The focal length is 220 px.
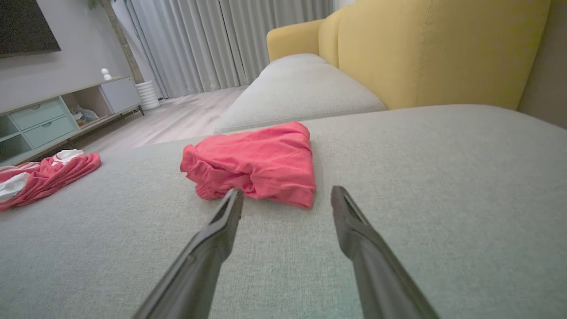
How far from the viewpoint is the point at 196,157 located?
0.240 metres

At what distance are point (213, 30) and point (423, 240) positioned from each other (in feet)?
13.369

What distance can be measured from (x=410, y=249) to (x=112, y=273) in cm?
27.5

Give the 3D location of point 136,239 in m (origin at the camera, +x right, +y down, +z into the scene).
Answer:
(-0.161, 0.068, 0.236)

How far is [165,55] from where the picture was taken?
3500 mm

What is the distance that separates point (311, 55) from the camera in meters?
2.183

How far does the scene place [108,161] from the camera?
45.6 centimetres

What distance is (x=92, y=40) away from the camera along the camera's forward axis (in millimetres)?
2526

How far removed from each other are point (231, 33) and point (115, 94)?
1906mm

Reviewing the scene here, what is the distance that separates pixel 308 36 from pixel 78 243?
113.73 inches

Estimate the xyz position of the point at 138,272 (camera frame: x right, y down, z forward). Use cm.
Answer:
(-13.8, 9.1, 20.5)

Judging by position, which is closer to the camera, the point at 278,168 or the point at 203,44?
the point at 278,168

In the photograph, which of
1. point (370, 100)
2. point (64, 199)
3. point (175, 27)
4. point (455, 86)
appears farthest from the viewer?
point (175, 27)

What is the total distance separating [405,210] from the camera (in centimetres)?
20.8

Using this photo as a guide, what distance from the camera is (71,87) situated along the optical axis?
7.387 feet

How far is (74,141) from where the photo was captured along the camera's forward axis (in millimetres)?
2285

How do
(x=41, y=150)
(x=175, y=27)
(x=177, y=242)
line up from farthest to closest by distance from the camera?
(x=175, y=27) → (x=41, y=150) → (x=177, y=242)

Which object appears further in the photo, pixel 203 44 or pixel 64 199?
pixel 203 44

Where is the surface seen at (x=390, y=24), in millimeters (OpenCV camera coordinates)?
(314, -449, 625)

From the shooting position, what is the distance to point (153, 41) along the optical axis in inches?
133.80

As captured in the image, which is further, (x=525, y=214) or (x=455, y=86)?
(x=455, y=86)

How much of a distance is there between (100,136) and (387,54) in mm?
2887

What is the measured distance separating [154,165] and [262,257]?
296 millimetres
